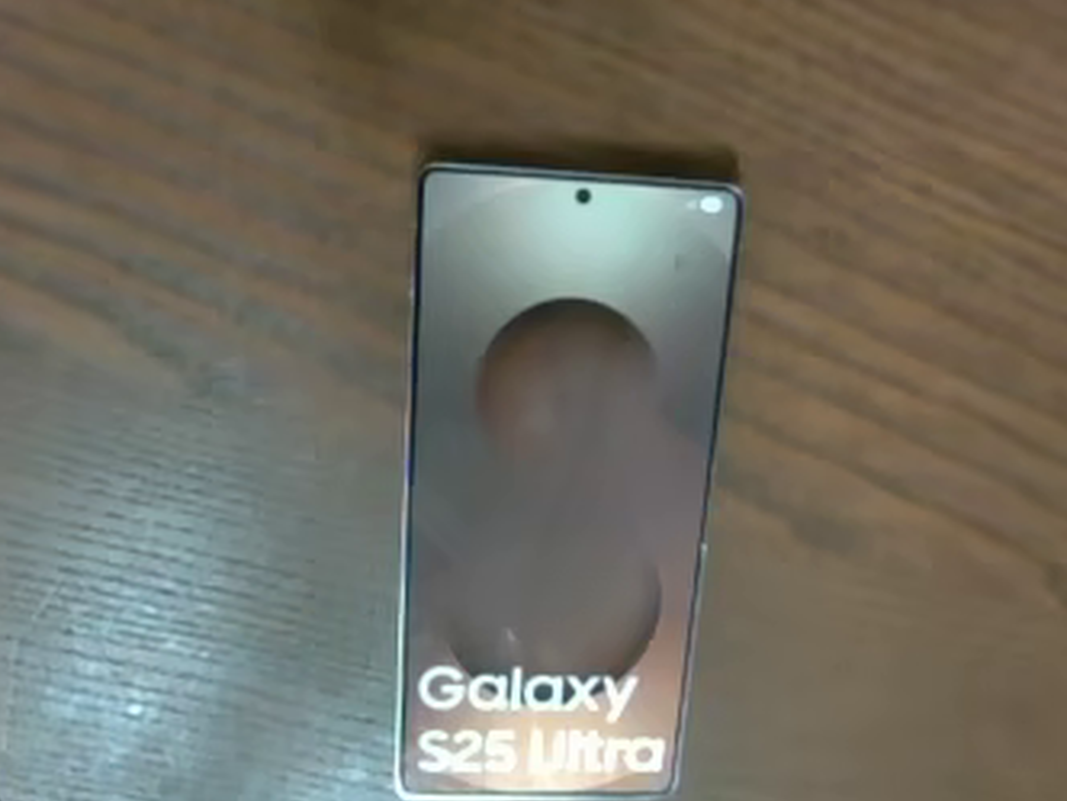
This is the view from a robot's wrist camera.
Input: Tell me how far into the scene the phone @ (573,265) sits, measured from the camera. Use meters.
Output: I'd estimate 0.243 meters.
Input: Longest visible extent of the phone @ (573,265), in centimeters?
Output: My estimate is 15.9 centimeters.
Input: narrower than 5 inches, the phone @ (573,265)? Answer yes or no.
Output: yes
